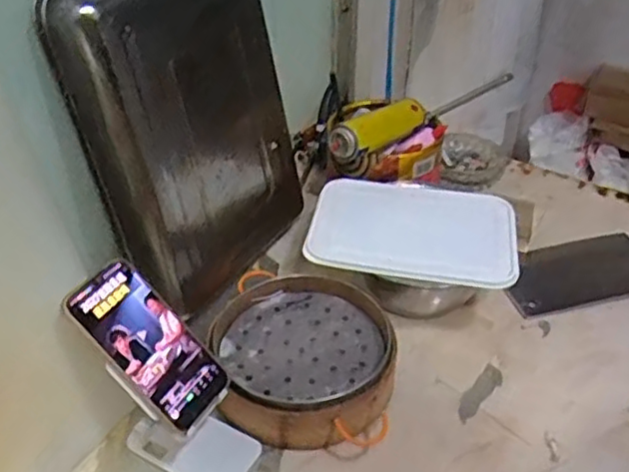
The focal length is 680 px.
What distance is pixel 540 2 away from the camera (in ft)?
5.980

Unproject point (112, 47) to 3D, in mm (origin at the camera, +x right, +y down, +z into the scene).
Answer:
(-167, -156, 560)

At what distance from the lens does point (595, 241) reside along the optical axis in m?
0.837

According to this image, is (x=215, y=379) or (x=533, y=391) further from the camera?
(x=533, y=391)

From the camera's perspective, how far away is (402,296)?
74.0cm

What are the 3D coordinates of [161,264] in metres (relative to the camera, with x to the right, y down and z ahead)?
(-0.149, 0.028, 0.663)

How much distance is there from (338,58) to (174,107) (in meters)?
0.458

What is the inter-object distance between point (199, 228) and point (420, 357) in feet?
0.845

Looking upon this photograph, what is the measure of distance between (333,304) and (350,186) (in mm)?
146

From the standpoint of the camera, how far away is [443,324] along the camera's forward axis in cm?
72.7

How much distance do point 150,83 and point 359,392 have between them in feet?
1.075

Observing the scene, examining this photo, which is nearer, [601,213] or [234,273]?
[234,273]

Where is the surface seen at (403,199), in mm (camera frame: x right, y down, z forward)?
(98, -41, 752)

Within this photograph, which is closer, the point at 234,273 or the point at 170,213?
the point at 170,213

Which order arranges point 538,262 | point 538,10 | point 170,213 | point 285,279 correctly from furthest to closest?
point 538,10 > point 538,262 > point 285,279 > point 170,213

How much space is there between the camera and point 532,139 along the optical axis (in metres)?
1.911

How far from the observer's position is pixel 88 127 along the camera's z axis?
22.97 inches

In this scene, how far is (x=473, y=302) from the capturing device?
75.2 centimetres

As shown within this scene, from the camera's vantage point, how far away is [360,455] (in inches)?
23.81

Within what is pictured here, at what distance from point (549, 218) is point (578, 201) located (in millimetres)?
43

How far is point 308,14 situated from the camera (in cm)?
98.7

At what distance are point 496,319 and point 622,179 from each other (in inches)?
52.60

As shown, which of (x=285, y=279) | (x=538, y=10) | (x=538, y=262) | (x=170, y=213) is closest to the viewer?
(x=170, y=213)
